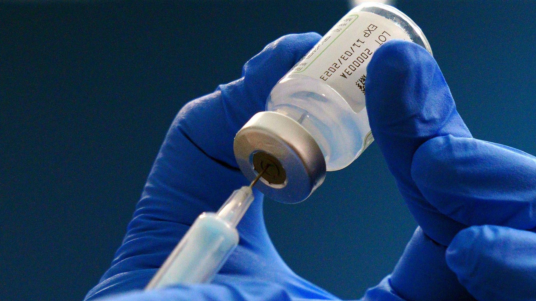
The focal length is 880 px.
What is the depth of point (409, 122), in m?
0.19
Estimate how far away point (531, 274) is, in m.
0.18
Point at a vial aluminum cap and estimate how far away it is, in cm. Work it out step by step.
Location: (280, 157)
Edges: (246, 123), (313, 190)
Size in the image = √((313 - 246)² + (190 - 123)²) = 95 px
True size ≈ 2.0 cm
Distance = focal length × true size / size in the image = 880 × 2.0 / 95 = 18.5 cm
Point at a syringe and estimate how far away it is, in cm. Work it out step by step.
Location: (205, 243)
Edges: (149, 289), (268, 166)
Size in the image = √((268 - 149)² + (289 - 166)²) = 171 px
True size ≈ 3.2 cm
Distance = focal length × true size / size in the image = 880 × 3.2 / 171 = 16.5 cm
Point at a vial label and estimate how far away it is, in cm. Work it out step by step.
Location: (348, 54)
Edges: (321, 81), (384, 18)
Size in the image = √((384 - 321)² + (81 - 18)²) = 89 px
True size ≈ 2.0 cm
Distance = focal length × true size / size in the image = 880 × 2.0 / 89 = 19.8 cm
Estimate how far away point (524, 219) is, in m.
0.19
